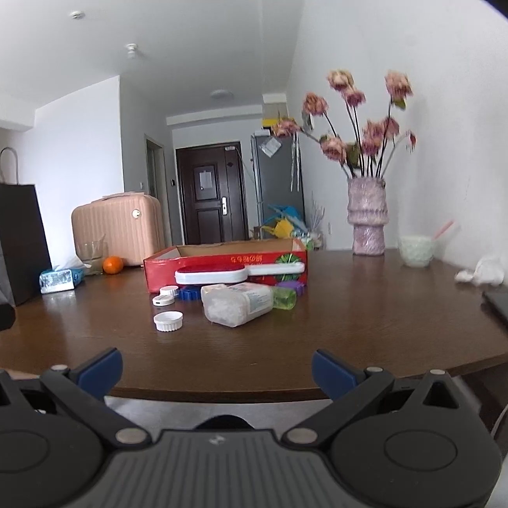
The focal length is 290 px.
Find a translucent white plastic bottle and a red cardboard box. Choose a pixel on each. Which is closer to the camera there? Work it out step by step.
Translucent white plastic bottle: pixel (233, 306), depth ≈ 37.7 cm
Red cardboard box: pixel (159, 267), depth ≈ 58.4 cm
Depths: 37.7 < 58.4
Answer: translucent white plastic bottle
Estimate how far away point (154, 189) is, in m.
4.215
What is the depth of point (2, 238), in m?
0.551
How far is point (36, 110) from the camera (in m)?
2.840
